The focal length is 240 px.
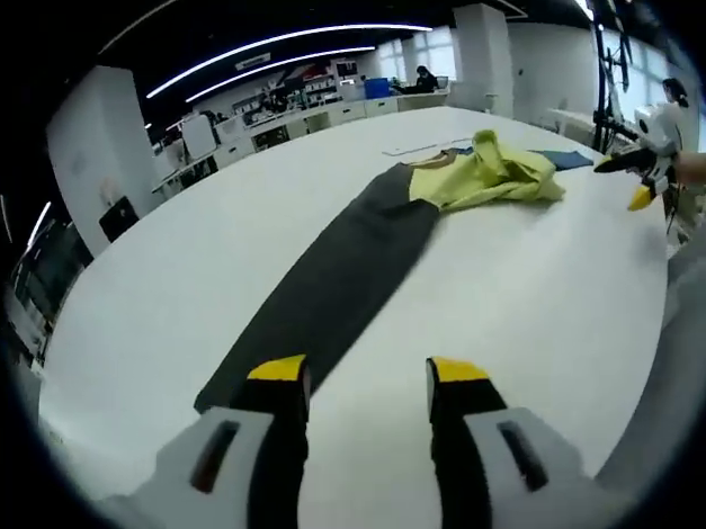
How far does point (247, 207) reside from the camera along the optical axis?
45.9cm

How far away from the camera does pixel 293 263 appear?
28.9 cm

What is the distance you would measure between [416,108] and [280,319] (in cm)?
296.6

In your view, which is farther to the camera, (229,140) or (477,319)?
(229,140)

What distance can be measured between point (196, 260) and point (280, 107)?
6096 millimetres

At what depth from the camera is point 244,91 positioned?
4.190 metres

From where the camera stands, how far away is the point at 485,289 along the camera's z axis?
0.659 ft

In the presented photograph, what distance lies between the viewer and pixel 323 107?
230.9 centimetres

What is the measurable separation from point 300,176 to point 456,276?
1.391ft

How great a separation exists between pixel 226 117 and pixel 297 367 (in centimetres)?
646.8

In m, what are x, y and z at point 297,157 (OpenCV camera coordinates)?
(-0.168, -0.319, 0.646)

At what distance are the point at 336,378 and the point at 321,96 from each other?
6.500m

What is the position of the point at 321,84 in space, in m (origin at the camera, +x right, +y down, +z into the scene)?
(-0.870, -4.553, 4.748)

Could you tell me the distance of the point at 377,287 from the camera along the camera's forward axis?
0.227 meters

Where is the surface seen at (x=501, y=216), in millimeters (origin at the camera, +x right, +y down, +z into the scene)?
(199, -64, 270)

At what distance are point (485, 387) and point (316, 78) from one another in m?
6.624

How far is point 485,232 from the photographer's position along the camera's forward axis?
256 mm

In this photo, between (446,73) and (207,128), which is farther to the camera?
(446,73)

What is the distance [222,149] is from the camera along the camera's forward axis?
178.7 centimetres

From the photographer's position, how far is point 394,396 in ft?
0.504

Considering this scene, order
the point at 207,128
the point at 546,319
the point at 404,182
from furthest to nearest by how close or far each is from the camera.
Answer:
the point at 207,128, the point at 404,182, the point at 546,319

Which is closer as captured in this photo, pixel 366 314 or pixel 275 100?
pixel 366 314

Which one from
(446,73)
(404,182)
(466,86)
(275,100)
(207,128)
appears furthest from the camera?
(275,100)
